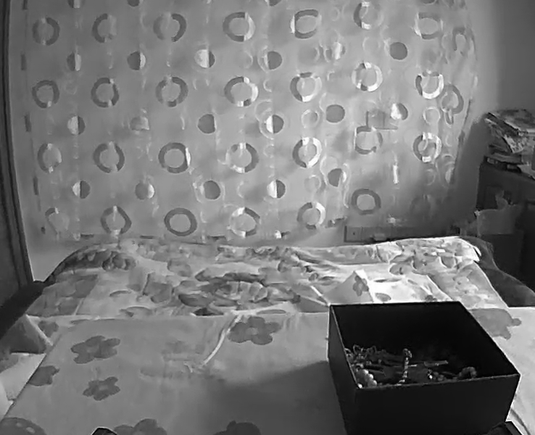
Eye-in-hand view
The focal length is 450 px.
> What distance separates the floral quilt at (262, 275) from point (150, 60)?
roughly 1.26 m
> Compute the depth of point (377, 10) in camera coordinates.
The camera is 1.98 m from point (377, 10).
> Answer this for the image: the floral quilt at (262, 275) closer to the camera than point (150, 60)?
yes
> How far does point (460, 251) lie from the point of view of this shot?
The depth is 1.38 m.
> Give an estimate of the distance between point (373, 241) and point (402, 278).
I get 1.02 m.
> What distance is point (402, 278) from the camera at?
Approximately 1.25 m.
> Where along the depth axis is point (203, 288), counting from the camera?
1.20 m or so.
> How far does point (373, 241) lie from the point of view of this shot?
I'd say 2.27 m.
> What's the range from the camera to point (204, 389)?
Its depth is about 0.36 m.
